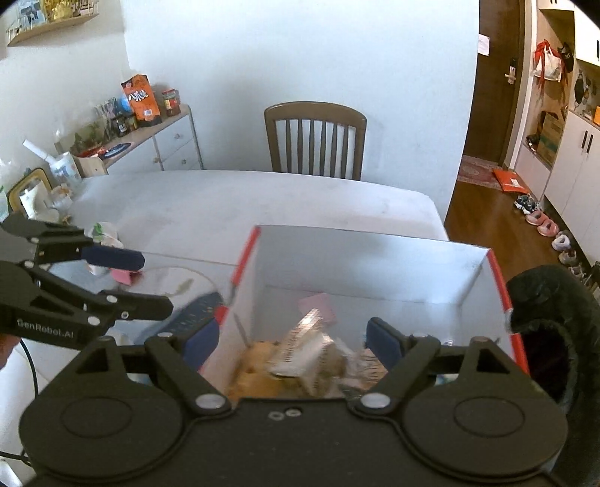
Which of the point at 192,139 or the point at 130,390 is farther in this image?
the point at 192,139

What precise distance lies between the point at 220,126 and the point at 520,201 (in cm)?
232.6

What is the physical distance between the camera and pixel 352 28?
31.62 inches

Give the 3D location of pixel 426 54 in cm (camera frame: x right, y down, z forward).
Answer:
(52.3, -79.9, 79.7)

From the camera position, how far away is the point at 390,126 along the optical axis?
3.486ft

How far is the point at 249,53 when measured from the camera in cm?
96.0

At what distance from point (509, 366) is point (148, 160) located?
4.041 ft

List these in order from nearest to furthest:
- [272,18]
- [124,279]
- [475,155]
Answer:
[124,279] < [272,18] < [475,155]

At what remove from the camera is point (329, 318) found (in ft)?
1.146

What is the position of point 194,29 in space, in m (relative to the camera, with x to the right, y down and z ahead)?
(-0.451, -1.029, 0.891)

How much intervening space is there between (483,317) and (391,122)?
1041 millimetres

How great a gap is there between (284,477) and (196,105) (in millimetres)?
1471

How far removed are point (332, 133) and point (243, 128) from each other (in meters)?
0.429

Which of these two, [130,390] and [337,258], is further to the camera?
[337,258]

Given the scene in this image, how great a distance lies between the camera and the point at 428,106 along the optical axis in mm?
951

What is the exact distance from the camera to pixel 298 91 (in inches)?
41.47

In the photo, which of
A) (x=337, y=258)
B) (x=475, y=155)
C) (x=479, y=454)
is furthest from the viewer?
(x=475, y=155)

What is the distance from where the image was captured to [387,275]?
0.334m

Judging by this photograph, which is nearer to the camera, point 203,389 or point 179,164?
point 203,389

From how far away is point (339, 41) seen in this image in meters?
0.855

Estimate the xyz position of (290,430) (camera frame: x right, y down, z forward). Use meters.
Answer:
(-0.001, 0.036, 0.049)

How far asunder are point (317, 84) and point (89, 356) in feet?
4.007

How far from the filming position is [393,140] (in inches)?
43.52
